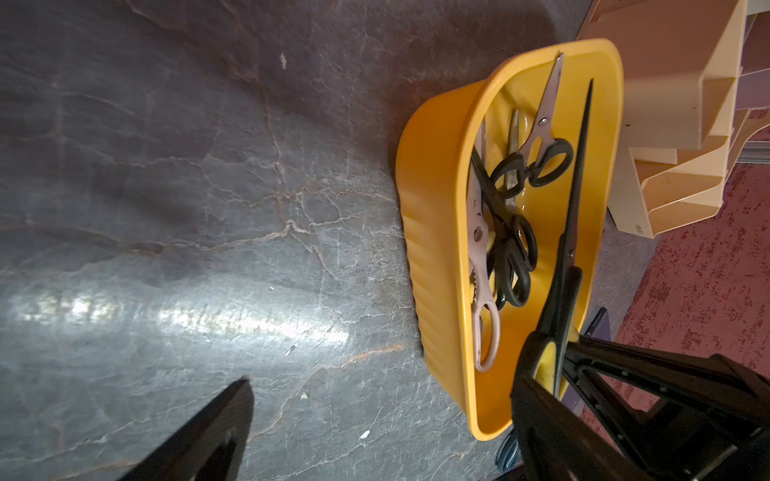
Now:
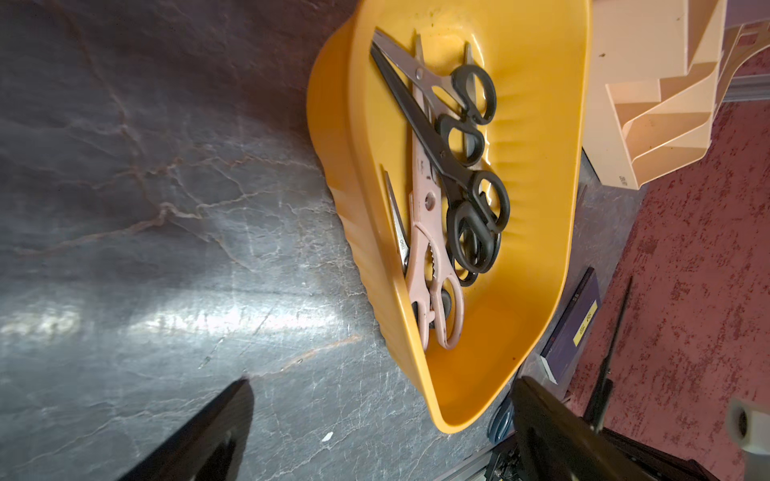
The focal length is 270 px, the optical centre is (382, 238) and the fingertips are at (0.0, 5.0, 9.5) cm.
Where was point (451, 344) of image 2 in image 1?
[484, 367]
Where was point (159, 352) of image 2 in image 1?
[262, 336]
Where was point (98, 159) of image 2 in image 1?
[257, 185]
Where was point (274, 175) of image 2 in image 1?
[363, 204]
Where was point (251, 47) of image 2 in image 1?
[364, 109]
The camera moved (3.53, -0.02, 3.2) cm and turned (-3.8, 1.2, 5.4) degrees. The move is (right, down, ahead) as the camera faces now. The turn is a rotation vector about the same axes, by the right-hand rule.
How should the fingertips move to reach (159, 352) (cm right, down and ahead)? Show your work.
Match in image 1: (262, 336)
Lens distortion: small
Corrected for the turn = (262, 336) rotated by (3.8, -1.2, -5.4) degrees = (267, 328)
Shift in x = 267 − 159 = 108 px
Pixels from centre = 267 − 382 = -115 px
Depth = (focal length × move right − pixels from centre × move ahead) ÷ shift = (270 × 3.53 − (-115) × 3.2) ÷ 108 = (953.1 − (-368)) ÷ 108 = 1321.1 ÷ 108 = 12.2 cm
Right of the camera ≈ -10.1 cm
Down from the camera ≈ 4.8 cm
From the fingertips = (right, down, depth) − fingertips = (-10.1, 4.8, 12.2) − (0.0, 5.0, 9.5) = (-10.1, -0.2, 2.7) cm
Between the fingers? no
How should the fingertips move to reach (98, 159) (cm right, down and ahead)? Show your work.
Match in image 1: (257, 185)
Lens distortion: small
Corrected for the turn = (257, 185) rotated by (3.8, -1.2, -5.4) degrees = (243, 178)
Shift in x = 243 − 98 = 145 px
Pixels from centre = 243 − 382 = -139 px
Depth = (focal length × move right − pixels from centre × move ahead) ÷ shift = (270 × 3.53 − (-139) × 3.2) ÷ 145 = (953.1 − (-444.8)) ÷ 145 = 1397.9 ÷ 145 = 9.6 cm
Right of the camera = (x − centre x) × depth ÷ focal length = (98 − 382) × 9.6 ÷ 270 = -10.1 cm
Down from the camera = (y − centre y) × depth ÷ focal length = (159 − 238) × 9.6 ÷ 270 = -2.8 cm
From the fingertips = (right, down, depth) − fingertips = (-10.1, -2.8, 9.6) − (0.0, 5.0, 9.5) = (-10.1, -7.8, 0.1) cm
Between the fingers? no
